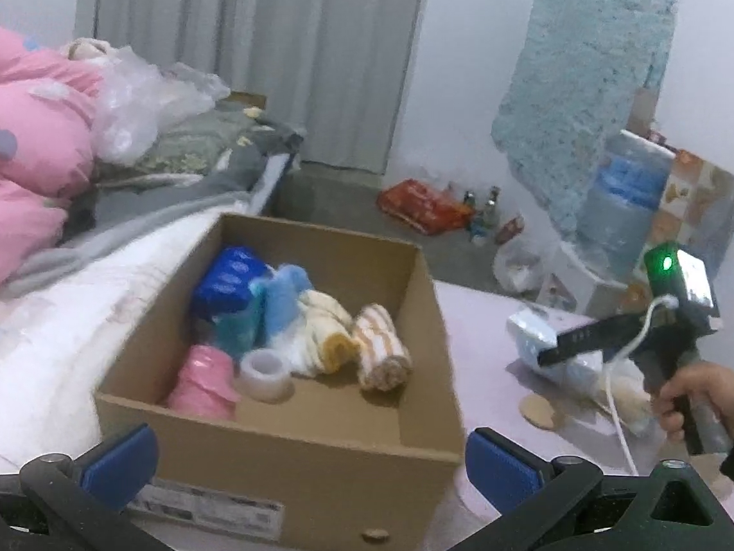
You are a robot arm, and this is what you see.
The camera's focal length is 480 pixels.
the cardboard box at pixel <336, 469> est. width = 8.6 inches
proximity winner the tape roll at pixel <265, 373> vs the cardboard box at pixel <336, 469> = the cardboard box
